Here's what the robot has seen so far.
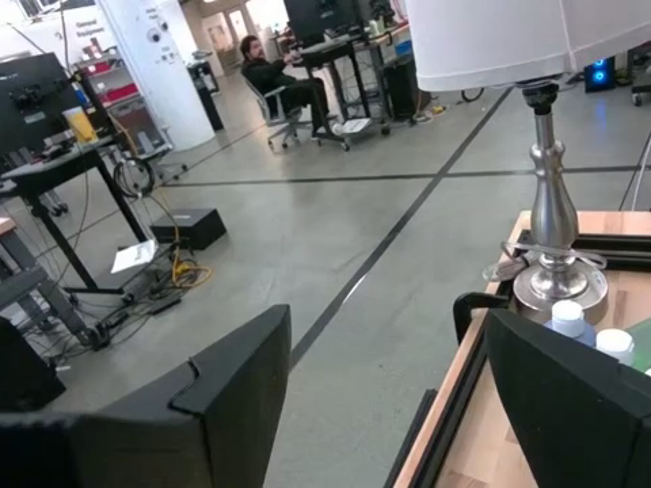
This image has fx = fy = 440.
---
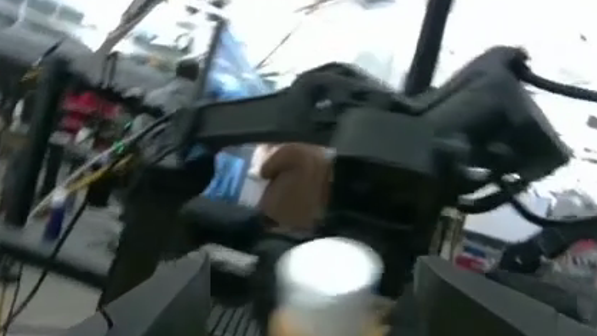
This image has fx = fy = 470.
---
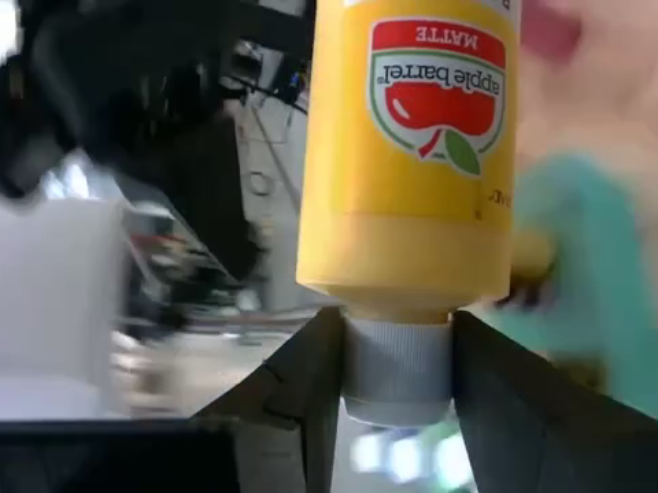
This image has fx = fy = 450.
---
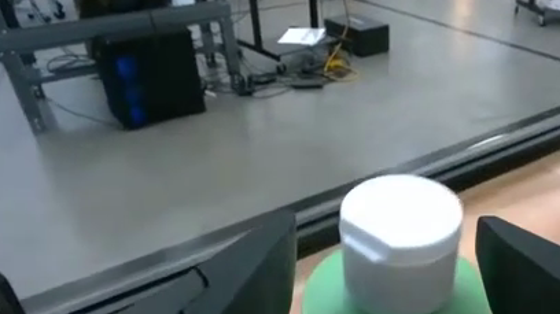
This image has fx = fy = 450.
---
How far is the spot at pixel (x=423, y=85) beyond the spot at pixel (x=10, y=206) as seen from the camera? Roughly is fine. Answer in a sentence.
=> In this image, the spot at pixel (x=423, y=85) is behind the spot at pixel (x=10, y=206) by roughly 0.6 m.
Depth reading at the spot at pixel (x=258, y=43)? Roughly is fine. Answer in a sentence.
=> The spot at pixel (x=258, y=43) appears at a camera distance of 3.2 m.
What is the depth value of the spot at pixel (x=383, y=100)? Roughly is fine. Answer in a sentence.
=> The spot at pixel (x=383, y=100) is at a depth of 2.6 m.
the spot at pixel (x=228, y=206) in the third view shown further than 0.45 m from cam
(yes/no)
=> no
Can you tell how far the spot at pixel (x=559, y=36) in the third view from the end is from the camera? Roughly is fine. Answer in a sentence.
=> The spot at pixel (x=559, y=36) in the third view from the end appears at a camera distance of 3.6 m.
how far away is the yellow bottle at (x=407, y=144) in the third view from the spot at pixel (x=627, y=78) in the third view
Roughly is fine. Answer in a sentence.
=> From the spot at pixel (x=627, y=78) in the third view to the yellow bottle at (x=407, y=144) in the third view it is 0.4 m.
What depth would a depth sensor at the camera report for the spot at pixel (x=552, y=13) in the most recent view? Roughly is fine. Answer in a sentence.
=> The camera is separated from the spot at pixel (x=552, y=13) in the most recent view by 3.5 m.
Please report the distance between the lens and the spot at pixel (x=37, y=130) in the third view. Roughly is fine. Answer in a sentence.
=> The spot at pixel (x=37, y=130) in the third view sits 0.2 m from the camera.
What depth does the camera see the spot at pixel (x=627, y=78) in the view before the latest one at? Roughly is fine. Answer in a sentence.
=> The z-distance from the camera to the spot at pixel (x=627, y=78) in the view before the latest one is 0.4 m.
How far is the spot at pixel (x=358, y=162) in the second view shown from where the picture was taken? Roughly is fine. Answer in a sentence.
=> From the lens, the spot at pixel (x=358, y=162) in the second view shown is about 0.2 m away.
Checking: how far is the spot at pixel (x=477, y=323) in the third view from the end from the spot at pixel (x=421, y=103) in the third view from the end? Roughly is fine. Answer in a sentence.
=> The direct distance between the spot at pixel (x=477, y=323) in the third view from the end and the spot at pixel (x=421, y=103) in the third view from the end works out to 0.2 m.
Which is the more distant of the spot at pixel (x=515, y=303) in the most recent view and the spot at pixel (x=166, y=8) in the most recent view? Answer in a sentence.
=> Between the spot at pixel (x=515, y=303) in the most recent view and the spot at pixel (x=166, y=8) in the most recent view, the object deeper in the scene is the spot at pixel (x=166, y=8) in the most recent view.
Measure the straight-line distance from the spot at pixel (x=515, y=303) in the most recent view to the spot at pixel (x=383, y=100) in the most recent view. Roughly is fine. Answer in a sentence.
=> The vector from the spot at pixel (x=515, y=303) in the most recent view to the spot at pixel (x=383, y=100) in the most recent view has a length of 2.6 m.
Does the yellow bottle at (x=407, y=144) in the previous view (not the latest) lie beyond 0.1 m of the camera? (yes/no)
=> no
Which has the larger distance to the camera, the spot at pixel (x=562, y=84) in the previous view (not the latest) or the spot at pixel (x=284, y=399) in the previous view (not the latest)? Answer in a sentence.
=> As for the spot at pixel (x=562, y=84) in the previous view (not the latest) and the spot at pixel (x=284, y=399) in the previous view (not the latest), the farther away is the spot at pixel (x=562, y=84) in the previous view (not the latest).
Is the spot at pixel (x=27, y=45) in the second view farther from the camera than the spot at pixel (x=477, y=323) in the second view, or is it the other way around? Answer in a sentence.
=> For the spot at pixel (x=27, y=45) in the second view versus the spot at pixel (x=477, y=323) in the second view, the deeper object is the spot at pixel (x=27, y=45) in the second view.
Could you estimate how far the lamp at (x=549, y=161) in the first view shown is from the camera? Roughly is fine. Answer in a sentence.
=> The z-distance from the camera to the lamp at (x=549, y=161) in the first view shown is 0.5 m.
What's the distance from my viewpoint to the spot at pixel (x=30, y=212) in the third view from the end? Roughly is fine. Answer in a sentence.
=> In camera coordinates, the spot at pixel (x=30, y=212) in the third view from the end has a depth of 1.1 m.
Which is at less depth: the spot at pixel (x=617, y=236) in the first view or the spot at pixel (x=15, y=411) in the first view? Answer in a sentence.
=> Of the spot at pixel (x=15, y=411) in the first view and the spot at pixel (x=617, y=236) in the first view, the one nearer the lens is the spot at pixel (x=617, y=236) in the first view.
